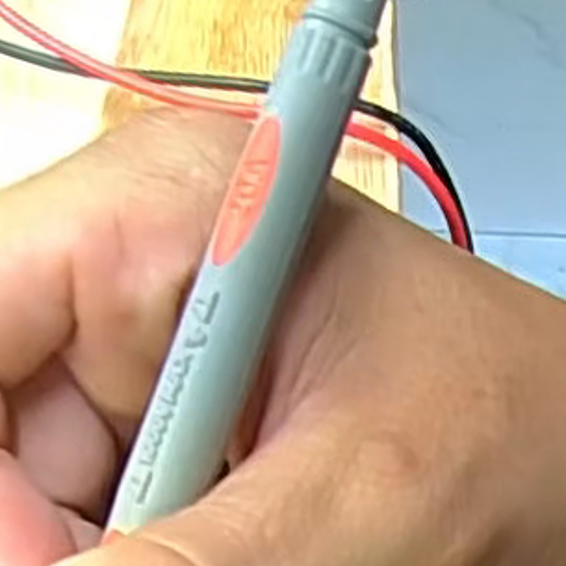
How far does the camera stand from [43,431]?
0.16 metres

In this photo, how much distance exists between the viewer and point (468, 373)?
0.496 feet

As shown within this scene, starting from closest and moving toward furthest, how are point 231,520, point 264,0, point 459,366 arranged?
point 231,520 → point 459,366 → point 264,0

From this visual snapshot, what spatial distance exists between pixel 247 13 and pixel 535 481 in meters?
0.22

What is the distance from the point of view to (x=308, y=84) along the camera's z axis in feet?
0.45

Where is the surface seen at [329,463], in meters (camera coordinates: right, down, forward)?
(0.005, 0.020, 0.137)

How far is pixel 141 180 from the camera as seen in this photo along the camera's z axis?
14.7 cm

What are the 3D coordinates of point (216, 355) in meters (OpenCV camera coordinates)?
(-0.007, 0.008, 0.139)

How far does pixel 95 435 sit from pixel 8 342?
2.2cm

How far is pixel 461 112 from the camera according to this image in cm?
160.9

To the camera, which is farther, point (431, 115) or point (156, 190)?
point (431, 115)

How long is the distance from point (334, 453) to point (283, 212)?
0.03 metres

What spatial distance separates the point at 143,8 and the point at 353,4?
0.21m

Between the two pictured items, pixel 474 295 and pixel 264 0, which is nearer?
pixel 474 295

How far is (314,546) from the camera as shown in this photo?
0.13 m

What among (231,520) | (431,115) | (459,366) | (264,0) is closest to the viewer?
(231,520)

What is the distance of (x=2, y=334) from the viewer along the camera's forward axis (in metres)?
0.14

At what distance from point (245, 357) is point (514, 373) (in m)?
0.04

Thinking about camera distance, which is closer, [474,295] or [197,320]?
[197,320]

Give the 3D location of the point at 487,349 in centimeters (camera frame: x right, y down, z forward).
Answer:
(2.6, 0.8, 15.5)

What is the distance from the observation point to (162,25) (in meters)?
0.33

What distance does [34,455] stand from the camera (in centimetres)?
15.5
